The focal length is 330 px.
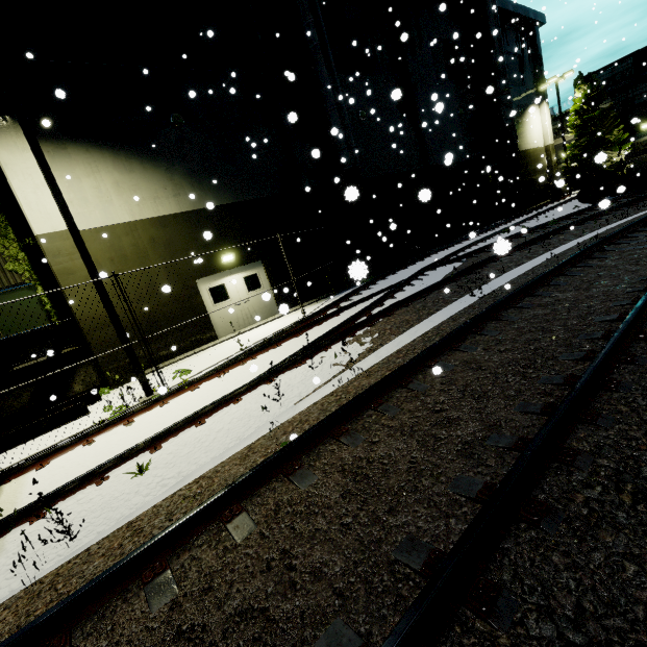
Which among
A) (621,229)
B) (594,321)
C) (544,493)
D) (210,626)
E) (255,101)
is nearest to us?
(210,626)

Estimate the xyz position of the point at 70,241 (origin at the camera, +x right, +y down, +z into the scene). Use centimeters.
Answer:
(-770, -249, 1017)

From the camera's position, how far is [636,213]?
12661 millimetres

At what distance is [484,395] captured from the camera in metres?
3.89

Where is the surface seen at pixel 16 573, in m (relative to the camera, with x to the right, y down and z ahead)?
(-3.17, 2.58, 3.42)

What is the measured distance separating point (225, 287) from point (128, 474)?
9.87 metres

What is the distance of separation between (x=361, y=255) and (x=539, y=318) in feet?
42.6

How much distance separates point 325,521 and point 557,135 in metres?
44.4

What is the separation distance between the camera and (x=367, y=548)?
245cm

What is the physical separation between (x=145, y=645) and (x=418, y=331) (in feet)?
20.6

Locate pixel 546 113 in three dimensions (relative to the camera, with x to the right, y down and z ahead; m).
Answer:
(20.85, -19.66, 31.33)

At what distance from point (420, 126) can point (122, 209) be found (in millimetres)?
17561

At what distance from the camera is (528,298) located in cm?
666

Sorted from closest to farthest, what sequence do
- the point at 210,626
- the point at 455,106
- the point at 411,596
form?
the point at 411,596, the point at 210,626, the point at 455,106

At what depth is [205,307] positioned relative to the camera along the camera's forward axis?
42.9 ft

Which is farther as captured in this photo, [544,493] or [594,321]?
[594,321]

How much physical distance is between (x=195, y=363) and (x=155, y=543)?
8.52 metres

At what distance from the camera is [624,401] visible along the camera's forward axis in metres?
3.07

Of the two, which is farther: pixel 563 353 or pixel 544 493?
pixel 563 353

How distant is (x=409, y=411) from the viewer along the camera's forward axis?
159 inches

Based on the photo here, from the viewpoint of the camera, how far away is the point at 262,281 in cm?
1461

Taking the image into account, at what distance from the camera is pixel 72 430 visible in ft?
25.9
